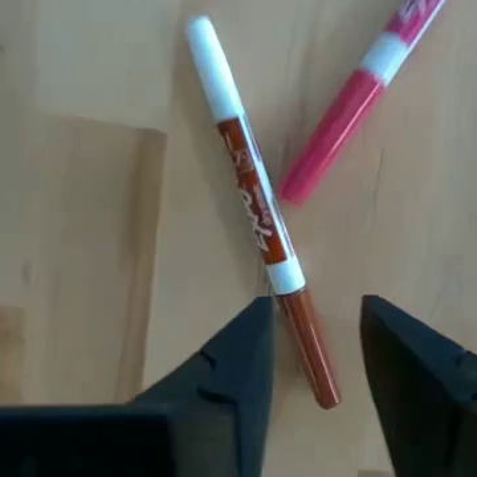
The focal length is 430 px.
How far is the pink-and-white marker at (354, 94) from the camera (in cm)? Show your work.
Real size ≈ 1.1 cm
Opposite edges: (344, 87), (372, 106)
Apparent size = √((372 - 344)² + (106 - 87)²) = 34 px
Distance = focal length × real size / apparent size = 430 × 1.1 / 34 = 13.9 cm
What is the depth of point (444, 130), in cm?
14.2
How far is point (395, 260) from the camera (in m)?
0.15
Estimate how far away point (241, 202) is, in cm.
14.5
